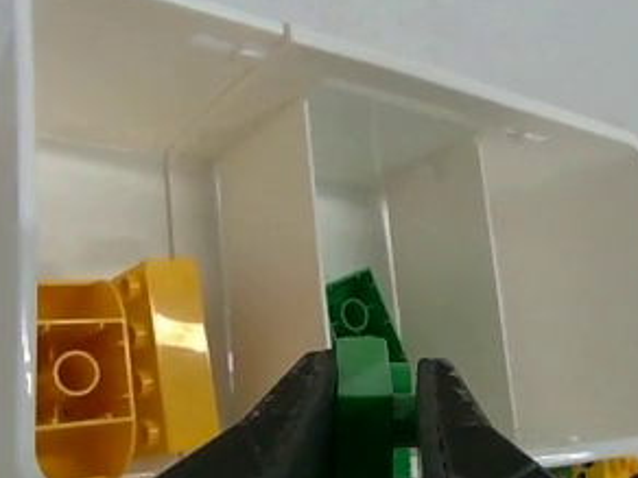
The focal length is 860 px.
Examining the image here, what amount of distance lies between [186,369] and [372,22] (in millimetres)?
226

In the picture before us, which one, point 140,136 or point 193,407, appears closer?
point 193,407

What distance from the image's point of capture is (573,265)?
400 millimetres

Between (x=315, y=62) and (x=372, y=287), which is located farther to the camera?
(x=372, y=287)

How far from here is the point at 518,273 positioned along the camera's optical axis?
42.4 cm

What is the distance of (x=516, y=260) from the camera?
1.400ft

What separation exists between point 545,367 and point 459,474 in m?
0.332

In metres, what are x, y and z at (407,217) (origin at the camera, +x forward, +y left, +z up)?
(0.380, -0.040, 0.010)

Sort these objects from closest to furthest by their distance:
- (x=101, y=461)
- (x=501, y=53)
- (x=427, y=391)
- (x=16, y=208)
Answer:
(x=427, y=391) < (x=16, y=208) < (x=101, y=461) < (x=501, y=53)

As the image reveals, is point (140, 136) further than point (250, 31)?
Yes

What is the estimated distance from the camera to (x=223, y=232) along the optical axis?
33.8 cm

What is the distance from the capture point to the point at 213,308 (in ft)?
1.082

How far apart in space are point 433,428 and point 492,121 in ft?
0.827

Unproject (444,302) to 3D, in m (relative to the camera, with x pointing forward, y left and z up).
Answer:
(0.356, -0.053, -0.027)

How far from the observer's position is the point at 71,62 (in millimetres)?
269

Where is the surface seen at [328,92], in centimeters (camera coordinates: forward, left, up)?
(30.4, -0.4, 5.1)

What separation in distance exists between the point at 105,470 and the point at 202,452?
17.0 cm

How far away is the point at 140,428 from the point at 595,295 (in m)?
0.219

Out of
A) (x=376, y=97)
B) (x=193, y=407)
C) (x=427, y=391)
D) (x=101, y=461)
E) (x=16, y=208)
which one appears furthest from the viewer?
(x=376, y=97)

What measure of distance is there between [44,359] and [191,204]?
0.338 feet

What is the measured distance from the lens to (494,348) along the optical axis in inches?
12.94

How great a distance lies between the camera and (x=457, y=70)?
1.526 feet

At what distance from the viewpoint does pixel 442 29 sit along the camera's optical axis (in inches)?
18.41
